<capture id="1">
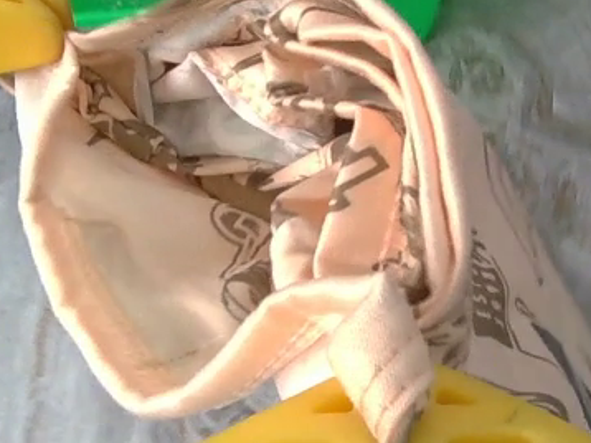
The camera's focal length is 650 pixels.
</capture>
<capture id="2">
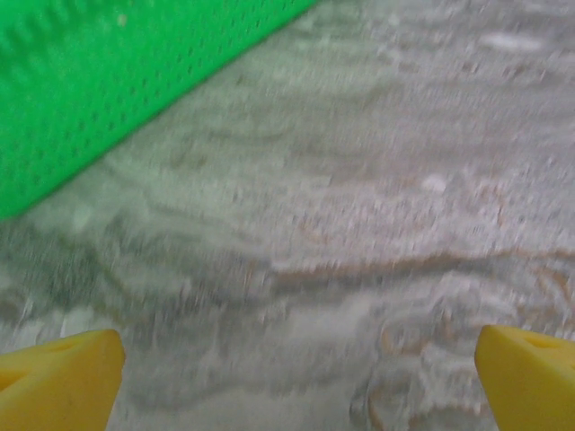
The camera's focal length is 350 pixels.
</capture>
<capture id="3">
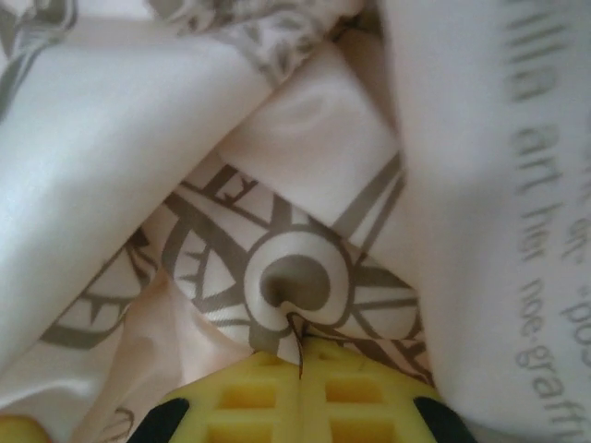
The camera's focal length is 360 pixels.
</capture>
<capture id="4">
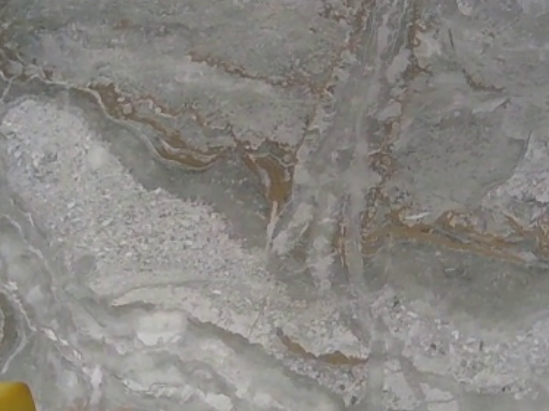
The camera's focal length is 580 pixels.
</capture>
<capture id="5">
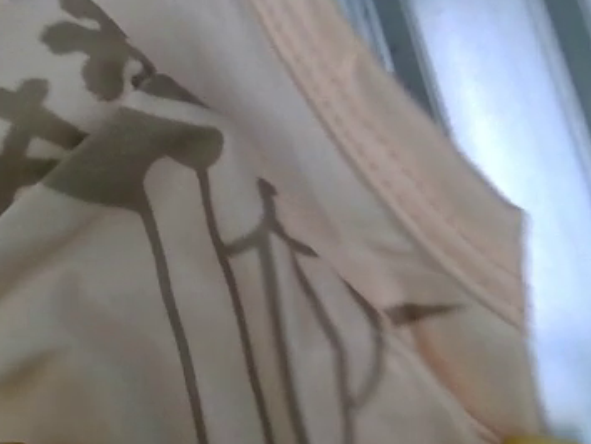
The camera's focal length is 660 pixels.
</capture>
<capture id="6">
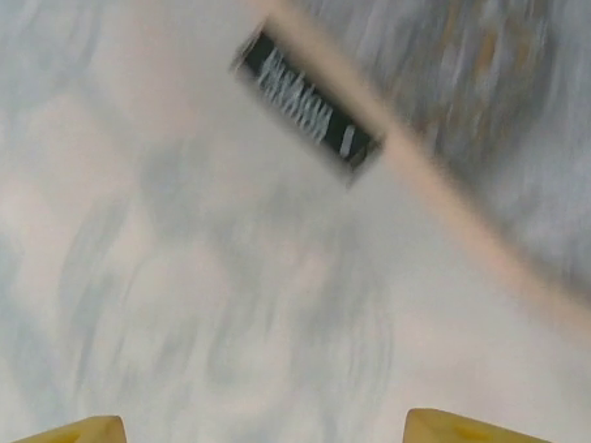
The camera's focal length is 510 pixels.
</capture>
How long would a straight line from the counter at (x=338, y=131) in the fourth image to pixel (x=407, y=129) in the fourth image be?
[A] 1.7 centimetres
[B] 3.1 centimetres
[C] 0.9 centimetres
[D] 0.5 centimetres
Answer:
[B]
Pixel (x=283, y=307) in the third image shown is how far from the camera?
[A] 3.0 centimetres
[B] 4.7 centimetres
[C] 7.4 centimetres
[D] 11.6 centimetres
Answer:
[C]
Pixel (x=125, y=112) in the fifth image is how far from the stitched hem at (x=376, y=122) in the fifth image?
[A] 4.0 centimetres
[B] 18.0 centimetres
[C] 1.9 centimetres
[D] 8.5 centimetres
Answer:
[A]
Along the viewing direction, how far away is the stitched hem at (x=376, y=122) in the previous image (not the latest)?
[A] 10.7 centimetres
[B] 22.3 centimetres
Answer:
[A]
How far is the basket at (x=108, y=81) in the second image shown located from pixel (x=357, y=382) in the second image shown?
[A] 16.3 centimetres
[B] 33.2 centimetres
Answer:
[A]
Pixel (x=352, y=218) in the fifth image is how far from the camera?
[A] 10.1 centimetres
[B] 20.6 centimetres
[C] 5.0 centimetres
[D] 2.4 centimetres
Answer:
[A]
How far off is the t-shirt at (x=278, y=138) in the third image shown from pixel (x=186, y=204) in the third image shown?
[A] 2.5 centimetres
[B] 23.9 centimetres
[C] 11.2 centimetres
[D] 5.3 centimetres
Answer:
[A]
